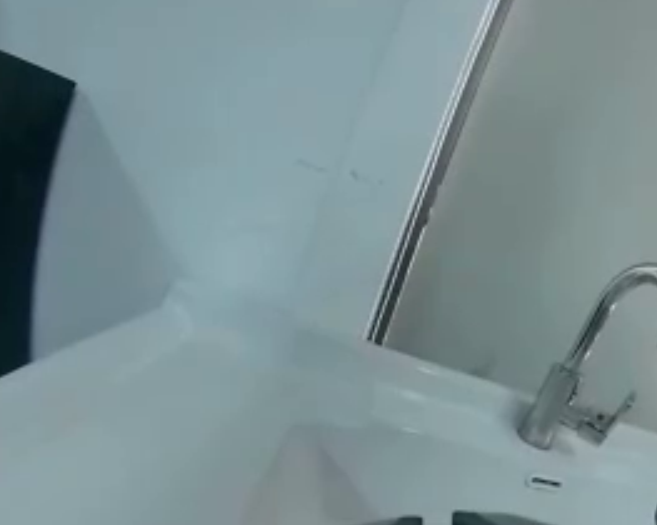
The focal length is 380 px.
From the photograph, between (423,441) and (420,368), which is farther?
(420,368)

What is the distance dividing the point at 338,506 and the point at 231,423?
0.469ft

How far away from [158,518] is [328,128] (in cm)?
42.8

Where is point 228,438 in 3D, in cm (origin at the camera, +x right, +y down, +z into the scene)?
(-8.9, 14.3, 30.1)

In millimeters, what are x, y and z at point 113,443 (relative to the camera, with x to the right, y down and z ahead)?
(-158, 119, 246)

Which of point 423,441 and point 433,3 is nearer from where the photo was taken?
point 423,441

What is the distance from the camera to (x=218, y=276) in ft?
1.652

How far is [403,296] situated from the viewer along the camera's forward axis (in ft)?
2.027

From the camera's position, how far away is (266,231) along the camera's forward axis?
0.489 meters

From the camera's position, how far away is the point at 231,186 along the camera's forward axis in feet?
1.627

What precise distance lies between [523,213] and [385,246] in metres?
0.281

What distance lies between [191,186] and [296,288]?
7.54 inches

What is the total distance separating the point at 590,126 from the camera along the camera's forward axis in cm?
54.5

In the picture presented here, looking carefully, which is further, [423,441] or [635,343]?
[635,343]

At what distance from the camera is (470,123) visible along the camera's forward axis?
1.931 feet

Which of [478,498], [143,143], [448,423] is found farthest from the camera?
[143,143]

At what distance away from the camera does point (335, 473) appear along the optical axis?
0.351 m

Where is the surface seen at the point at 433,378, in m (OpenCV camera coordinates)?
(0.128, 0.146, 0.446)

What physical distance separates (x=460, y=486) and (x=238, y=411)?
24.6 cm

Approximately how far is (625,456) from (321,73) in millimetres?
683

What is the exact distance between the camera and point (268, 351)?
461 millimetres

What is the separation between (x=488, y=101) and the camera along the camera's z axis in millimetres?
582

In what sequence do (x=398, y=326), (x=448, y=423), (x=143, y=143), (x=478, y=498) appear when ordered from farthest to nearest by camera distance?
(x=398, y=326) > (x=143, y=143) > (x=448, y=423) > (x=478, y=498)
